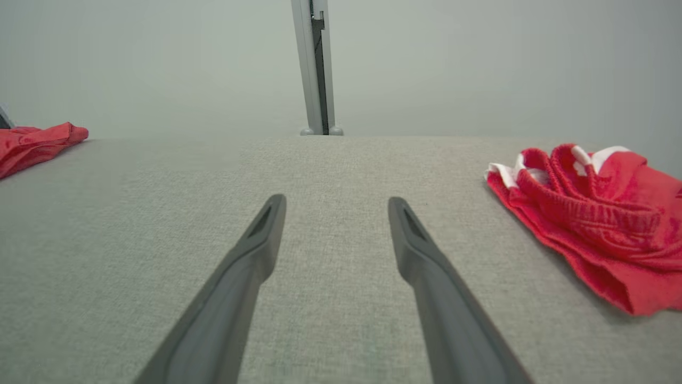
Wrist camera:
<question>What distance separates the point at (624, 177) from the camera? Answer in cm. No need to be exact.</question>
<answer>21 cm</answer>
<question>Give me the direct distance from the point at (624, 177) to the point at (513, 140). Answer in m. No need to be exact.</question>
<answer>0.15 m</answer>
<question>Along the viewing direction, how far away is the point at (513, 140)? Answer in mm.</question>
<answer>345 mm</answer>
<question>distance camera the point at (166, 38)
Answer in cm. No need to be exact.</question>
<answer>59 cm</answer>
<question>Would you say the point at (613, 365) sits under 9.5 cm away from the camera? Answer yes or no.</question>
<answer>No</answer>
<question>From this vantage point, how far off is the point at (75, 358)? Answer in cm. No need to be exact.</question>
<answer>14 cm</answer>
